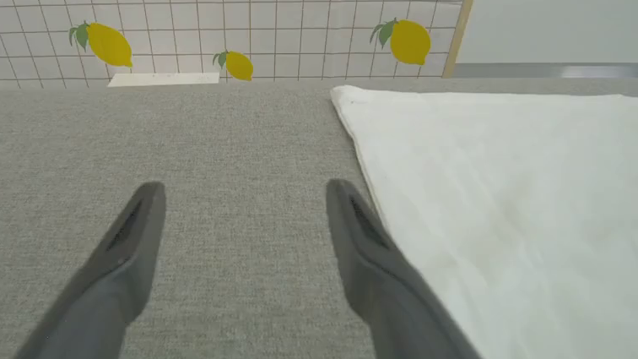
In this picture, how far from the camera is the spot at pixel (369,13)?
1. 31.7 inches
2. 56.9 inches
1. 31.7 inches
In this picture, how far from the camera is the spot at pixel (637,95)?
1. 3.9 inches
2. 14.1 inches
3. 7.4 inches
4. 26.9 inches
2. 14.1 inches
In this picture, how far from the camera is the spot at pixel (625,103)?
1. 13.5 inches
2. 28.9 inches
1. 13.5 inches
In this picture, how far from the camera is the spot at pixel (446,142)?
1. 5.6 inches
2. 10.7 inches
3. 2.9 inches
2. 10.7 inches
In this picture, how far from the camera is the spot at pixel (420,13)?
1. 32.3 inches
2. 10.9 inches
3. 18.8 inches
1. 32.3 inches
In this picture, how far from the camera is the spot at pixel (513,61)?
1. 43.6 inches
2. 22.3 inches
1. 43.6 inches
